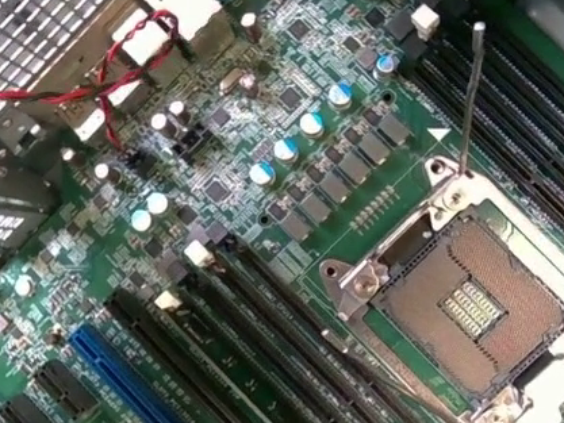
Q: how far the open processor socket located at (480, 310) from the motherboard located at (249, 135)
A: Around 0.112 m
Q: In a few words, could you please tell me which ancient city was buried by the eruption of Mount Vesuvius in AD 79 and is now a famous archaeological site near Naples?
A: Pompeii
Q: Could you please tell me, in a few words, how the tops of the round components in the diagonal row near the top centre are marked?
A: Part blue, part silvery white
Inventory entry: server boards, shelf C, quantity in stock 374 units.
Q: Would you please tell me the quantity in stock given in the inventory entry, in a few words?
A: 374 units
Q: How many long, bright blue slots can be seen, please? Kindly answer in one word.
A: One
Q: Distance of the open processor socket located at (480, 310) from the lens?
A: Around 0.200 m
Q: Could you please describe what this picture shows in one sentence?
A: It shows a close-up of a green computer motherboard with an empty processor socket, memory slots and many small electronic components.
